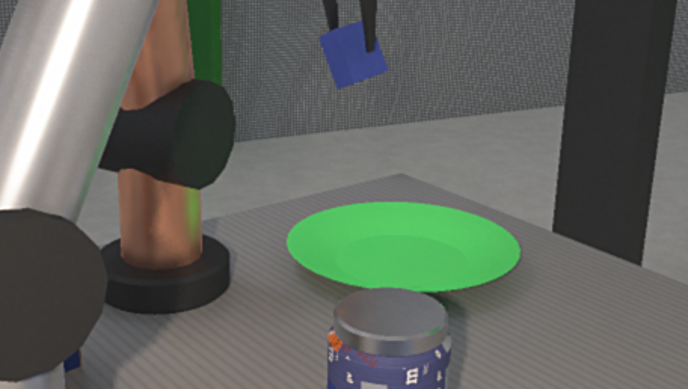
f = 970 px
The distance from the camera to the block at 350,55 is 120.5cm.
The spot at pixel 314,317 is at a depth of 89.7cm.
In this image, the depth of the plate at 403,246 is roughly 105.2cm.
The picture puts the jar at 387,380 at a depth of 61.9cm.
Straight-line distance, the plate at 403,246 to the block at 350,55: 28.3cm.
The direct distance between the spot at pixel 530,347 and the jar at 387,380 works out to 27.0cm.
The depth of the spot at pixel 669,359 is 83.7cm.
